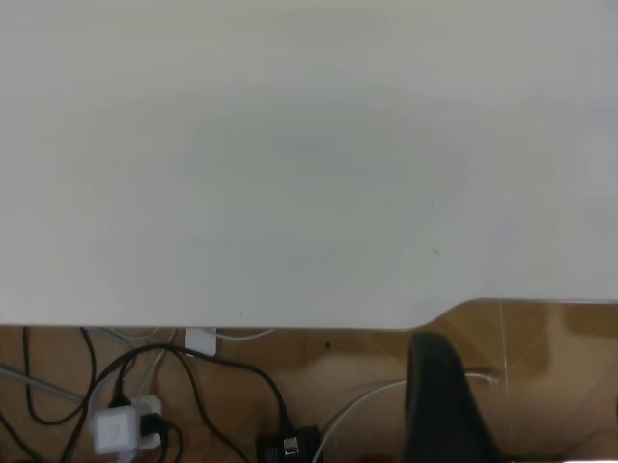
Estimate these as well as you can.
Measured from the camera, is the spot at pixel (62, 361) farther than the spot at pixel (494, 27)? (Y/N)
Y.

Measured from the camera, is the spot at pixel (284, 340) farther than the spot at pixel (355, 265)? (Y/N)
Y.

Measured from the camera, is the spot at pixel (98, 344) farther than the spot at pixel (231, 38)? (Y/N)
Y.

Along the viewing direction, how far away is the spot at pixel (3, 260)? Use centimetres. A rough figure will do.
45

